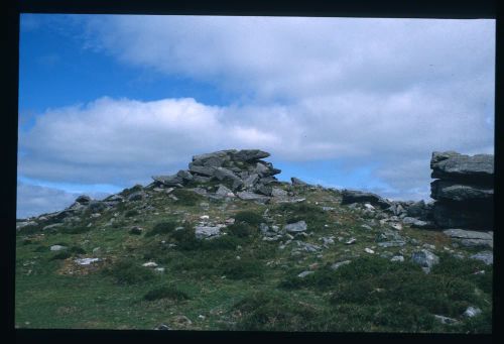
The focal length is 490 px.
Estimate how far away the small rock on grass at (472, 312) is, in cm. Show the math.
Endpoints: (463, 312), (481, 312)
Real span: about 33.4 cm
Span in pixels = 481 - 463 = 18 px
Depth = focal length * real span / span in pixels = 490 * 33.4 / 18 = 909.2 cm
